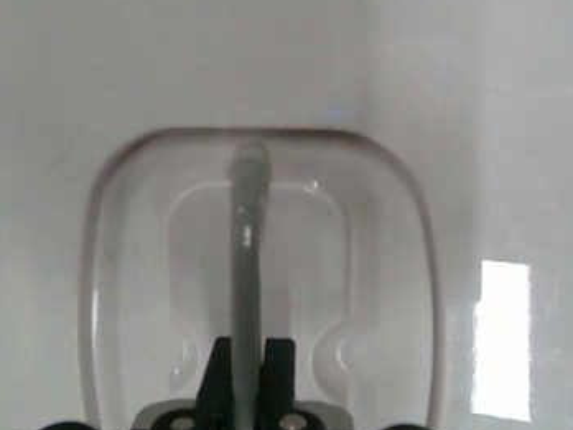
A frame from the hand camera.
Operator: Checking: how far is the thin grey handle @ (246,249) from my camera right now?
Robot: roughly 6.1in
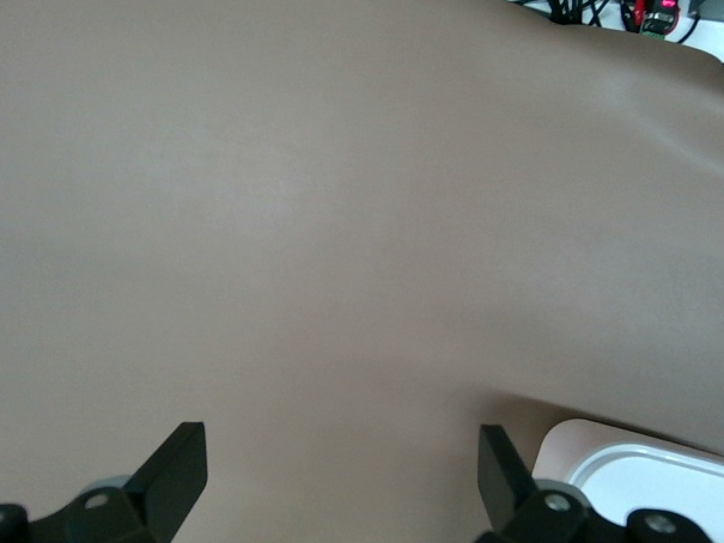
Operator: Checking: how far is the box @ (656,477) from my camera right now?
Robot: roughly 16.6in
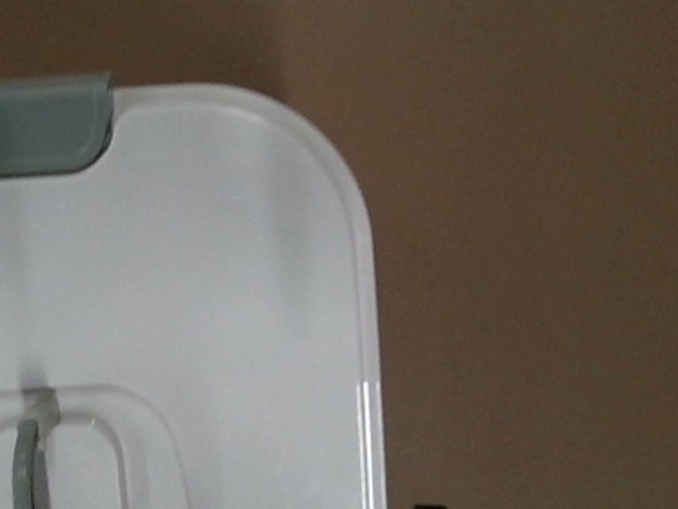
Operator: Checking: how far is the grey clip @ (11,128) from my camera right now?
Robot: roughly 8.7in
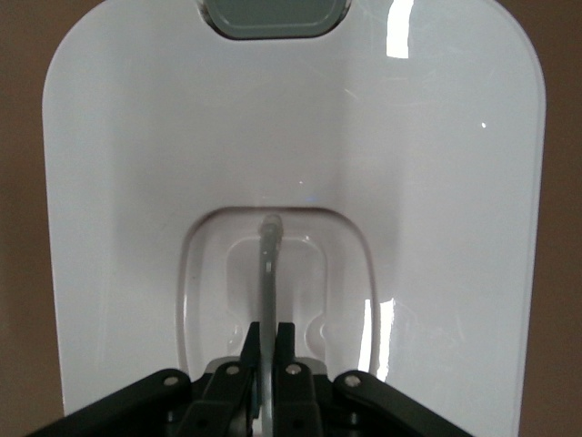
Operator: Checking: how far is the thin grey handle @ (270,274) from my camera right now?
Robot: roughly 6.0in
